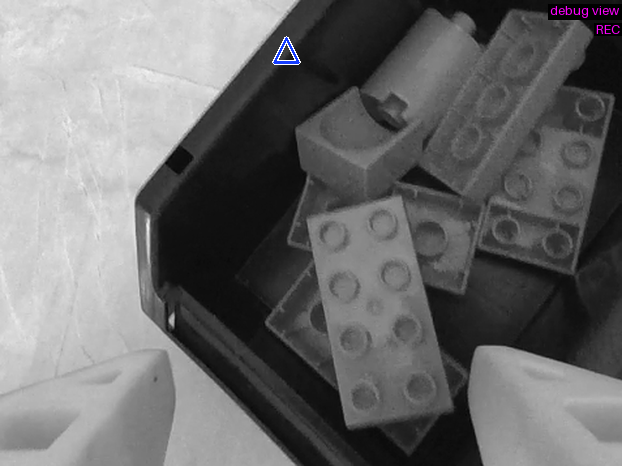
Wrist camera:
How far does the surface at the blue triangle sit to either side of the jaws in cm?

Left by 0.9 cm

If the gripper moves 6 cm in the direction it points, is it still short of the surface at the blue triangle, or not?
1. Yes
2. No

1. Yes

